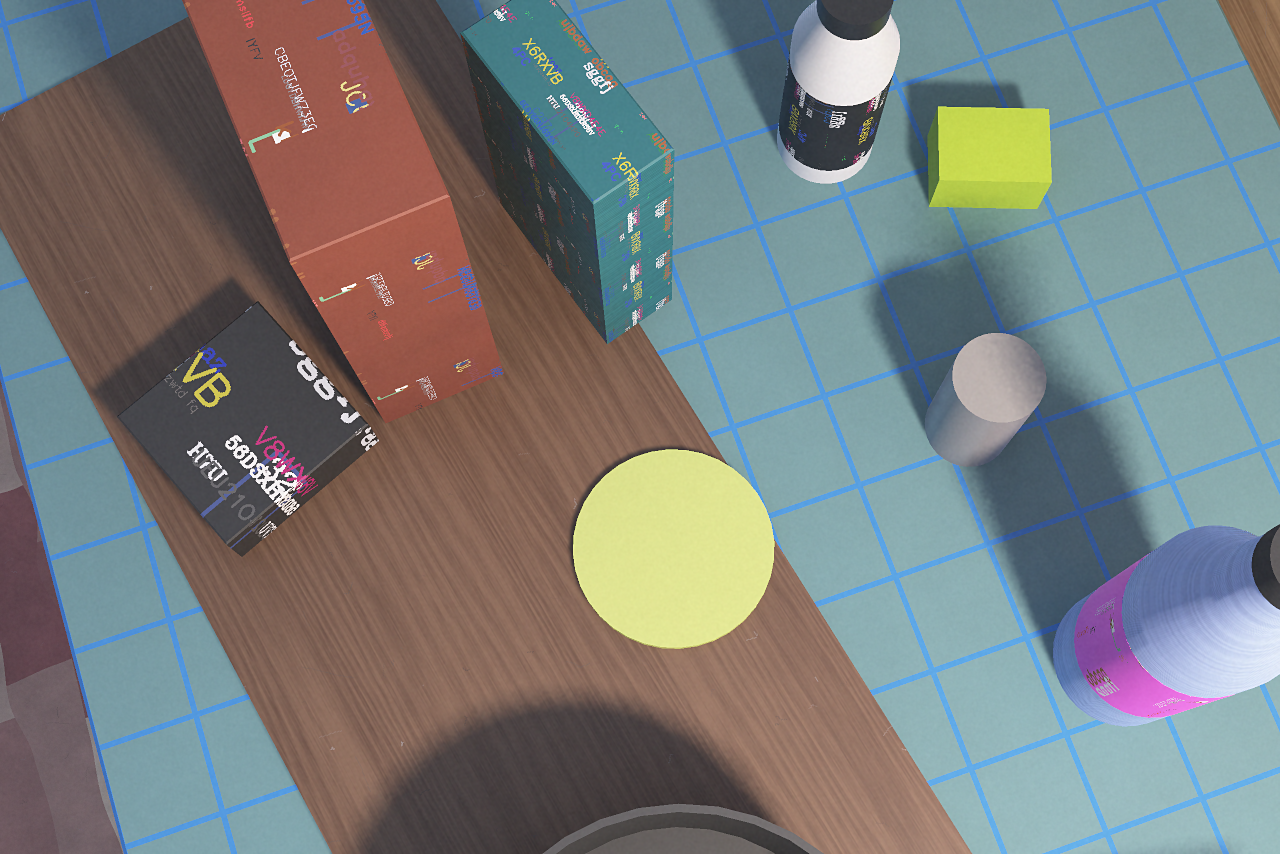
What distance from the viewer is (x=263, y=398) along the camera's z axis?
74.4 cm

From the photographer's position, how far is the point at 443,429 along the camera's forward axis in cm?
77.1

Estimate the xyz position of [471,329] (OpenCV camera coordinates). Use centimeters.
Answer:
(-7.0, -4.1, 70.5)

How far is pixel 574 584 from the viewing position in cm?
75.1

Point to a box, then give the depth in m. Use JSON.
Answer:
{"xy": [248, 429], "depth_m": 0.741}

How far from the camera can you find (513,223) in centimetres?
79.6

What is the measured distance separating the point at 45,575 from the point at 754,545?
88.1 cm

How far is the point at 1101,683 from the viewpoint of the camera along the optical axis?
683mm

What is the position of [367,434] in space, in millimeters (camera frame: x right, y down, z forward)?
(-121, 3, 751)

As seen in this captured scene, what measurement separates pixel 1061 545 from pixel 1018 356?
4.10 inches

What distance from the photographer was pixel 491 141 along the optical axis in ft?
2.361

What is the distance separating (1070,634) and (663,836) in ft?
0.628

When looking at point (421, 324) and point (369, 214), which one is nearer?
point (369, 214)

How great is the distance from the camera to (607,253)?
67.4 centimetres

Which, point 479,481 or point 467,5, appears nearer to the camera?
point 479,481

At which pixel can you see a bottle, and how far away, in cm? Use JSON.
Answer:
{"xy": [836, 87], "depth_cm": 70.8}

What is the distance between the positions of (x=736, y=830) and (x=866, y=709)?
88 mm

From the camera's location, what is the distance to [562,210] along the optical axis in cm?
67.7

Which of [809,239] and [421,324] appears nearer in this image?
[421,324]
